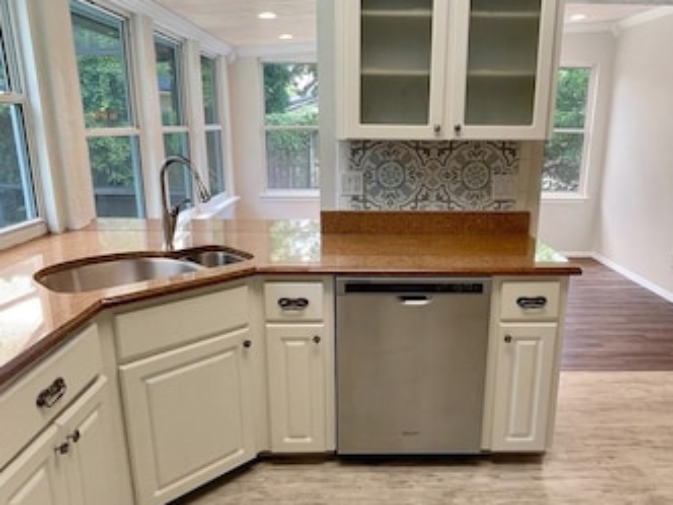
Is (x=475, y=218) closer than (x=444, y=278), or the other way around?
(x=444, y=278)

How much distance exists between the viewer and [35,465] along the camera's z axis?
1.32 meters

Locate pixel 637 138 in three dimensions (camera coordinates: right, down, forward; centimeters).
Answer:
(289, -108, 486)

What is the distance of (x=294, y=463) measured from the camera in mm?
2245

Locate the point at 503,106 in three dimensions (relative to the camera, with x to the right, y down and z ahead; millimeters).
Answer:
(698, -600, 2138)

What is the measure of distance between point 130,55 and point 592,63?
447cm

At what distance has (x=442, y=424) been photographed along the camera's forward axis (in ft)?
7.01

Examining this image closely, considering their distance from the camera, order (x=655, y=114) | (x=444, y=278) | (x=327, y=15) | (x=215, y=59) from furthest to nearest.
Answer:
(x=215, y=59) > (x=655, y=114) > (x=327, y=15) > (x=444, y=278)

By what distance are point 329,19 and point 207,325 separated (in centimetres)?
139

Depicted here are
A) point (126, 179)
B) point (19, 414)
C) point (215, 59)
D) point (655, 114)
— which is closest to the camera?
point (19, 414)

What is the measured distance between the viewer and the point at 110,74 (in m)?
3.40

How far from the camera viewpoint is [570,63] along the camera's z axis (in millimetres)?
5426

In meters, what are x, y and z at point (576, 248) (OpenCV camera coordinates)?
(2.78, -0.04, 5.85)

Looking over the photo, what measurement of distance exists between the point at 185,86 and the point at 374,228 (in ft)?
9.32

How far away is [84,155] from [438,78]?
1.71 meters

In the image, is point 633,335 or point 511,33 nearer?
point 511,33

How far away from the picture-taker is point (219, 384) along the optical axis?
6.49 ft

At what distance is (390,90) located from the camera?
2172 millimetres

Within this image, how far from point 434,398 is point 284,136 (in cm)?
470

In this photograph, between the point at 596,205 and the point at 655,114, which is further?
the point at 596,205

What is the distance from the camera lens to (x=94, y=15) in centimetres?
316

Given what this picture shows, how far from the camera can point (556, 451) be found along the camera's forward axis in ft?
7.44

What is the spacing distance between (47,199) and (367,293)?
62.2 inches
